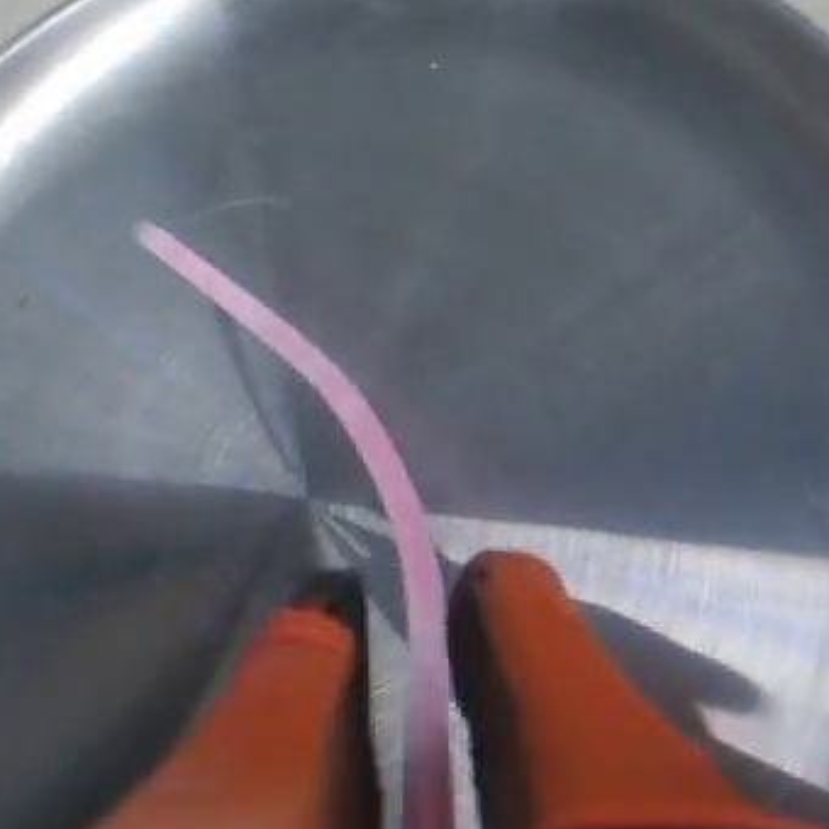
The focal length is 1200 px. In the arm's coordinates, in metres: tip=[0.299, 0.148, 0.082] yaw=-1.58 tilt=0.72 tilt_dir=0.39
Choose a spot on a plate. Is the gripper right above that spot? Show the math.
Plate: at (661, 298)
Spot straight below the gripper: (591, 684)
Error right in the image ≈ 0.016 m
Error up in the image ≈ 0.073 m
Image right, in the arm's axes = (cos(yaw), sin(yaw)) = (cos(-1.58), sin(-1.58)) = (-0.009, -1.000)
Image up, in the arm's axes = (-sin(yaw), cos(yaw)) = (1.000, -0.009)
Move = error right × image right + error up × image up = 0.016 × (-0.009, -1.000) + 0.073 × (1.000, -0.009) = (0.073, -0.017) m
Goal = tip + move = (0.299, 0.148) + (0.073, -0.017) = (0.372, 0.131) m
Length of the move = √(0.073² + (-0.017)²) = 0.075 m
Lined up (within 0.02 m)? 0.075 ≥ 0.02, so no
